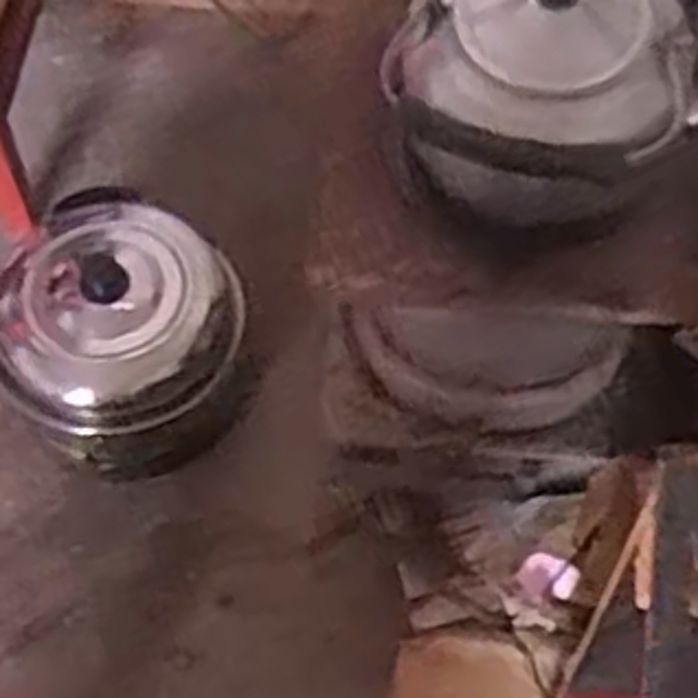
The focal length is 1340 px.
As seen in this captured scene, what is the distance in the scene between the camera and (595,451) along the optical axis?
4.470 ft

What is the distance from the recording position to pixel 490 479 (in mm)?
1401

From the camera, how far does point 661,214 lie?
1183 mm

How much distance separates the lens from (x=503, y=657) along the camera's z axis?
1.30m

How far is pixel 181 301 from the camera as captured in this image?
1.41 m

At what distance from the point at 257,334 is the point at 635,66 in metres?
0.71

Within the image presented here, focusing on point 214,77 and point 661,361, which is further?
point 214,77

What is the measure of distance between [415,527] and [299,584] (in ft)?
0.47

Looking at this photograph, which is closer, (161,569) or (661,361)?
(661,361)

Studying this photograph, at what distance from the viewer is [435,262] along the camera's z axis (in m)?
1.12

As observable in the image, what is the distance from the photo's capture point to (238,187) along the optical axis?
170.4 centimetres

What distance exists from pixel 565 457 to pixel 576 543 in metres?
0.09

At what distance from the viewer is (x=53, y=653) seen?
1.46 metres

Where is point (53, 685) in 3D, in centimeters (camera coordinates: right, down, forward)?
(-32.3, 36.9, 143.9)

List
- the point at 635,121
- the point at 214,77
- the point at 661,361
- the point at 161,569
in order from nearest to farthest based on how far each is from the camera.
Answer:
1. the point at 635,121
2. the point at 661,361
3. the point at 161,569
4. the point at 214,77

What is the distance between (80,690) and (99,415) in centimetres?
30.6

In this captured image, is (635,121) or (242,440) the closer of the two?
(635,121)

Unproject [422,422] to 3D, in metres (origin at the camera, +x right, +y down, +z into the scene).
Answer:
(0.073, 0.075, 1.359)

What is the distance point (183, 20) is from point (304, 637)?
2.861 feet

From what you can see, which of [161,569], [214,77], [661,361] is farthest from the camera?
[214,77]

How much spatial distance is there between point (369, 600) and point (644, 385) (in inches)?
14.72

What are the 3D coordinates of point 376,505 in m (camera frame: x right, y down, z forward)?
(0.029, 0.169, 1.439)

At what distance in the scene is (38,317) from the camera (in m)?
1.45
